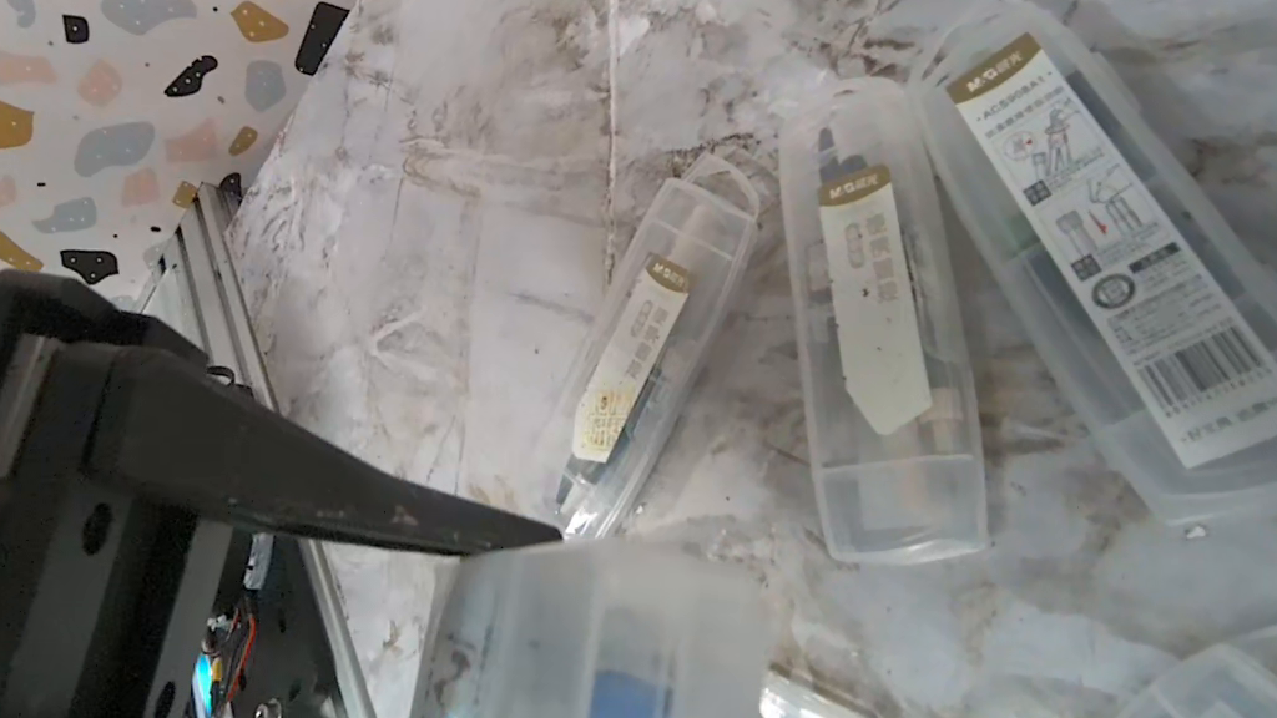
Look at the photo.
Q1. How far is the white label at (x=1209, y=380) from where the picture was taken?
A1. 181 millimetres

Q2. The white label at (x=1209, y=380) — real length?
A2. 109 millimetres

